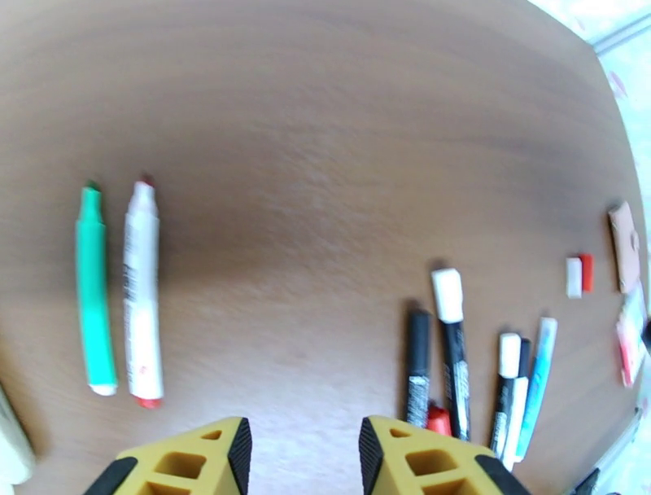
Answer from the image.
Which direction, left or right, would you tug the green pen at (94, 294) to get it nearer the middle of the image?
right
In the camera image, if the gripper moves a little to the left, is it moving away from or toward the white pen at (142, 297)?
toward
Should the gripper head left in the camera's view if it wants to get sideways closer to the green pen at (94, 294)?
yes
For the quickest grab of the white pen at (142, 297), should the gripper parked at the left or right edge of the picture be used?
left
